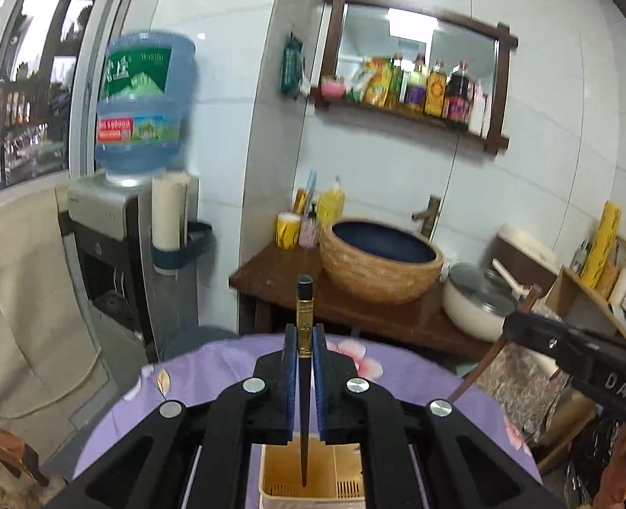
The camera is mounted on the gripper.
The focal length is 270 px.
Operator: Find the real distance, not the image one, between the spot at pixel <261, 313> and the spot at pixel <442, 323>. Use inches. Leave out the unit.
Robot: 21.0
Operator: Guess how far the spot at pixel <433, 375> is from the lens. Use inches. Leave out the unit.
Robot: 19.5
Operator: Is the spot at pixel <105, 334> set back farther from the camera than the spot at pixel <530, 210>?
Robot: No.
Operator: From where the camera stands, is the spot at pixel <442, 323> or the spot at pixel <242, 44> closer?
Robot: spot at pixel <242, 44>
